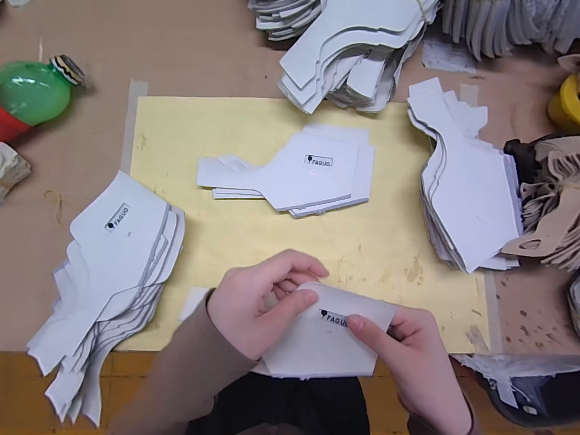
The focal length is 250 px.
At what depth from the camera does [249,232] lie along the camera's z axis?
1.022 ft

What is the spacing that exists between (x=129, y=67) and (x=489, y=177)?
0.47 metres

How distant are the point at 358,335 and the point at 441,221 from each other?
0.486 feet

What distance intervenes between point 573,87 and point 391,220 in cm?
26.3

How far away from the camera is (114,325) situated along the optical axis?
0.28 metres

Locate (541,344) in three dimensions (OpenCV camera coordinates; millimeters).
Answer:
(300, 151, 295)

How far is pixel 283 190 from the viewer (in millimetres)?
304

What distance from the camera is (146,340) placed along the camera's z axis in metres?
0.29

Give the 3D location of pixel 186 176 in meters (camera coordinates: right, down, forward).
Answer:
(-0.132, -0.052, 0.320)

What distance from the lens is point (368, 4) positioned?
0.26 meters

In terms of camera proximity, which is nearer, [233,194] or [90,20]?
[233,194]

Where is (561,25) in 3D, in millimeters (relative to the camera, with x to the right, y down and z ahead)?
(321, -227, 294)

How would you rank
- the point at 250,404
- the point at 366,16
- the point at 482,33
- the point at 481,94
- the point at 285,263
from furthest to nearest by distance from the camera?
the point at 250,404, the point at 481,94, the point at 482,33, the point at 366,16, the point at 285,263

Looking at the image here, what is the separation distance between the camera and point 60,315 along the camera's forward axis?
267mm

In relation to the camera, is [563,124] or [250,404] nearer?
[563,124]

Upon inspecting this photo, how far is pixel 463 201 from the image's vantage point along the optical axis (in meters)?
0.27

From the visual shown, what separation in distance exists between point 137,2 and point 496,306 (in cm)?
61.5

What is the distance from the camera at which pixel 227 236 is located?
0.31m

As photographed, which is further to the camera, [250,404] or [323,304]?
[250,404]

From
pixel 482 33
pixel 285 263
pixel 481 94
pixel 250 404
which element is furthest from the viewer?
pixel 250 404

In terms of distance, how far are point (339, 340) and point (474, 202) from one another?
0.678ft

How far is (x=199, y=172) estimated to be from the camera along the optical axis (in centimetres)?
30.7
